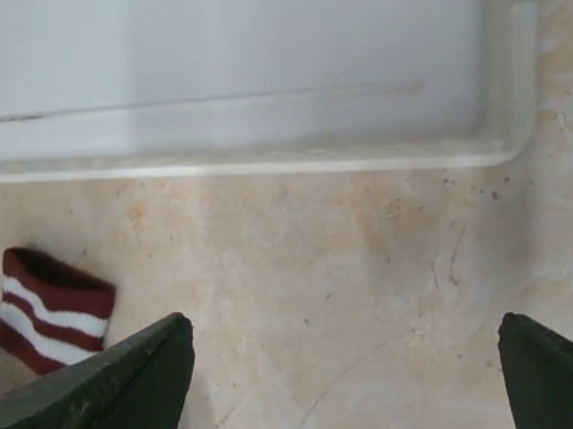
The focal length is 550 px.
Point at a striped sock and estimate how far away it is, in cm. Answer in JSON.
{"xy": [51, 318], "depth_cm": 28.9}
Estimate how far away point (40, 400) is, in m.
0.086
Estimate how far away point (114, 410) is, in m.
0.098
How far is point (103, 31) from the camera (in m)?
0.177
